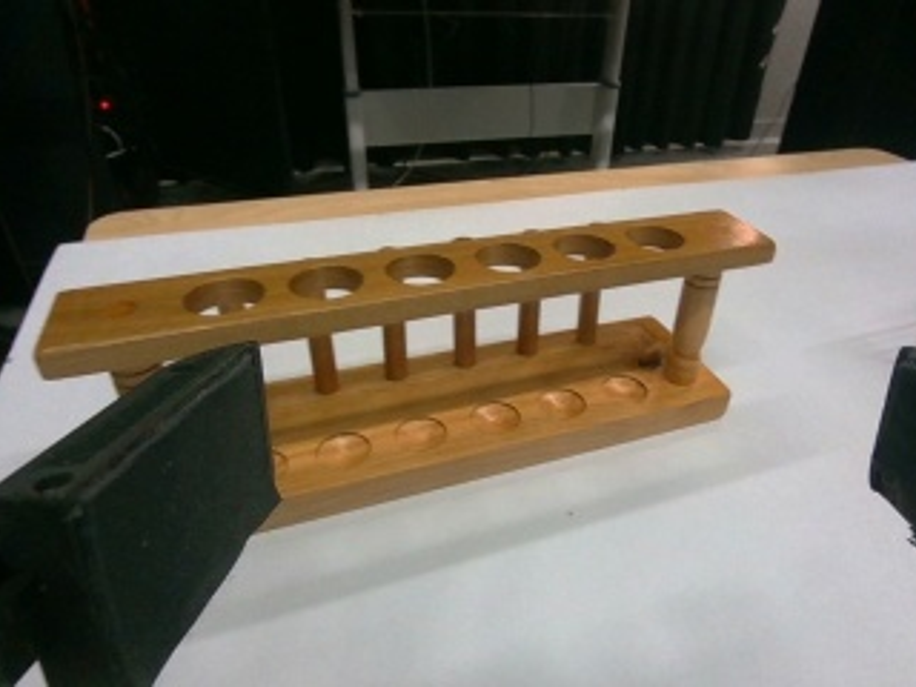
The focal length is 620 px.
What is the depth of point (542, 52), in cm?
202.9
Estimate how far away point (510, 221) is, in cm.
44.4
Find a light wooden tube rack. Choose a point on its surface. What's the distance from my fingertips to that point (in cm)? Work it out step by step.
Where the fingertips would meet: pixel (565, 386), depth: about 11.4 cm
Light wooden tube rack: pixel (399, 427), depth: about 24.6 cm
Forward = object depth - fingertip depth = 24.6 - 11.4 = 13.2 cm
Right of the fingertips: about -5.4 cm
Down from the fingertips: about 2.5 cm
Straight-line distance = sqrt(forward^2 + right^2 + down^2) = sqrt(13.2^2 + (-5.4)^2 + 2.5^2) = 14.5 cm
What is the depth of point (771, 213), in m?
0.48
